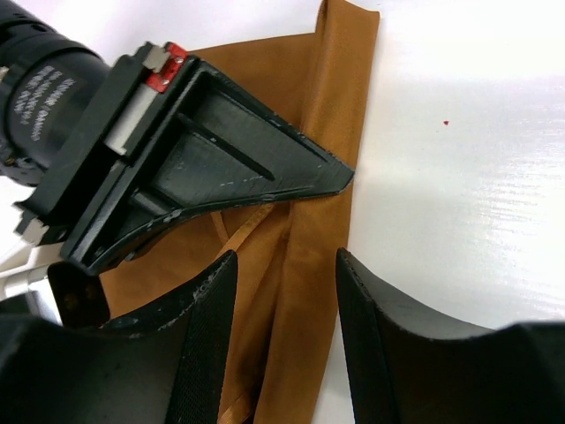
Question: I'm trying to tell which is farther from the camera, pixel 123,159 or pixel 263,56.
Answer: pixel 263,56

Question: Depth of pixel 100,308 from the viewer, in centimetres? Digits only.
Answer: 18.6

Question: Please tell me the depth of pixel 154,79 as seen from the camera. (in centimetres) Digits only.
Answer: 14.2

